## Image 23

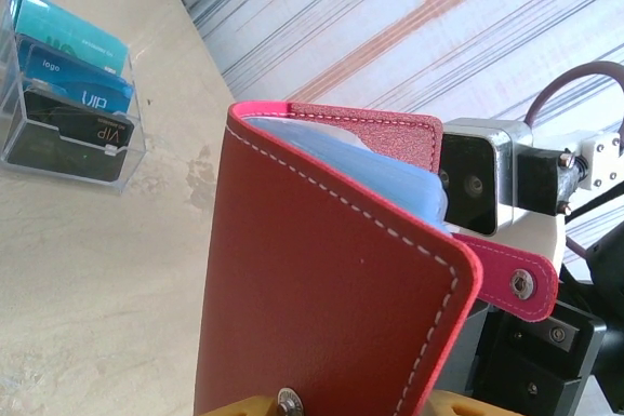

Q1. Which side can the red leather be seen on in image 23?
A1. right

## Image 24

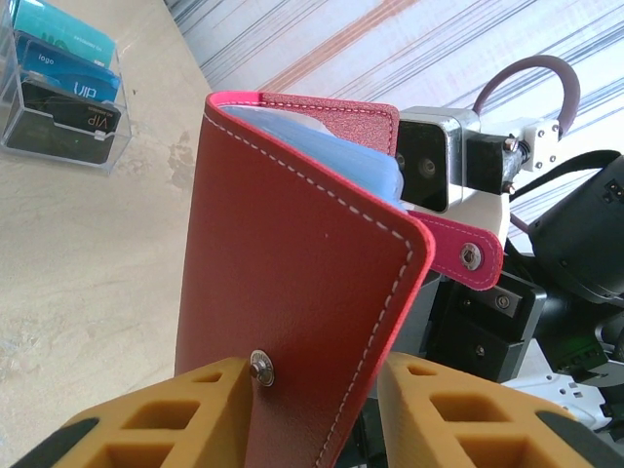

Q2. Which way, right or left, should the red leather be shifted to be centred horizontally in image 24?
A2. left

